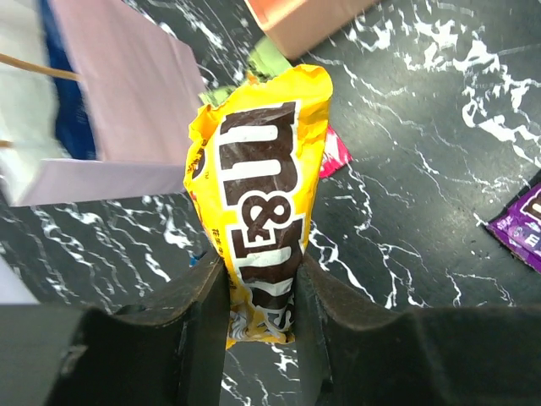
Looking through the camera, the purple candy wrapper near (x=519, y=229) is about 287mm away.
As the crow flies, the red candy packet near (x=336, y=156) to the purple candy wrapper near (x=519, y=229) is 172mm.
